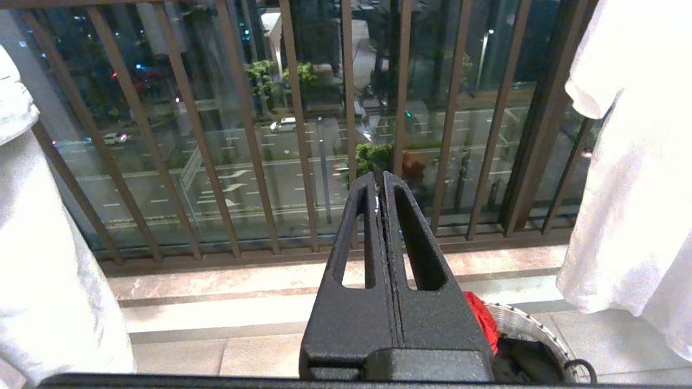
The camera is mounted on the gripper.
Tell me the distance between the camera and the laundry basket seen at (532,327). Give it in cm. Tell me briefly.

The laundry basket seen at (532,327) sits about 88.8 cm away.

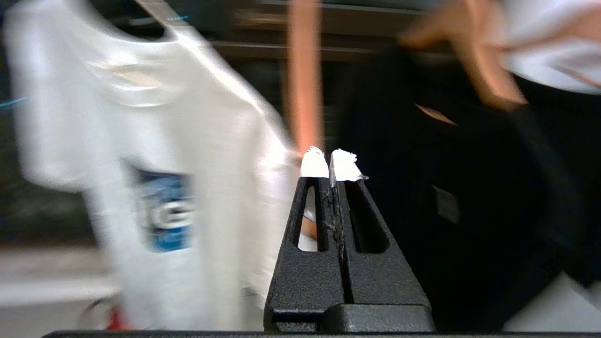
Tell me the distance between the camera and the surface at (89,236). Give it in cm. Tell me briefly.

The surface at (89,236) sits about 124.8 cm away.

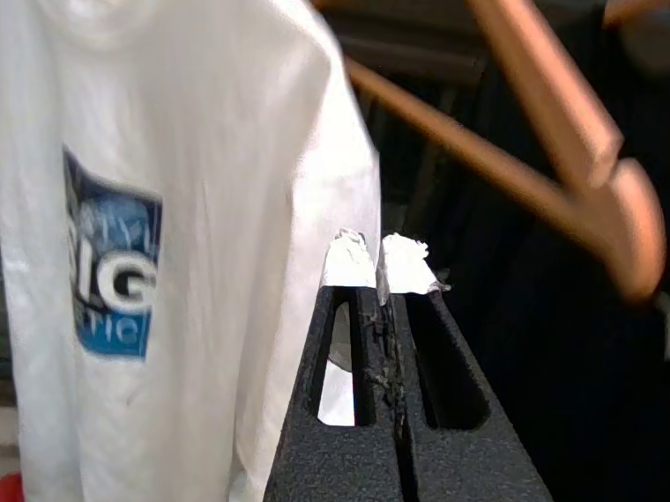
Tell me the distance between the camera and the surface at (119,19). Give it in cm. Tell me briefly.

The surface at (119,19) sits about 31.5 cm away.

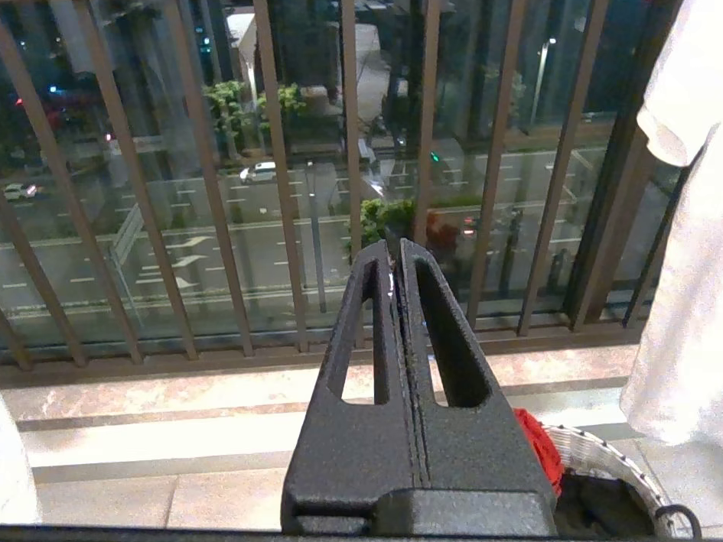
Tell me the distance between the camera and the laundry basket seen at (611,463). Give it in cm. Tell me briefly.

The laundry basket seen at (611,463) sits about 89.6 cm away.

